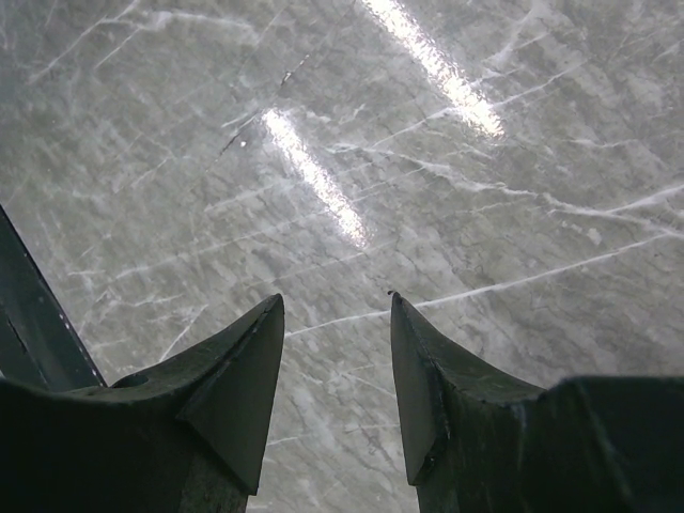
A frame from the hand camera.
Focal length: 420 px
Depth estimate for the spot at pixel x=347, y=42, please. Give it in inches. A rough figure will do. 10
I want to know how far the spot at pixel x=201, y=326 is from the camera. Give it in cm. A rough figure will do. 33
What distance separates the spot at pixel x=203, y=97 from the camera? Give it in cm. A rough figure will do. 31
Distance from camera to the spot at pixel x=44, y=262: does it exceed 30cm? yes
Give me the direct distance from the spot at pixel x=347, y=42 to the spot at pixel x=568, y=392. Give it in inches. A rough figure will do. 11
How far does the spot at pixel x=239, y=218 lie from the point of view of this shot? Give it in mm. 307
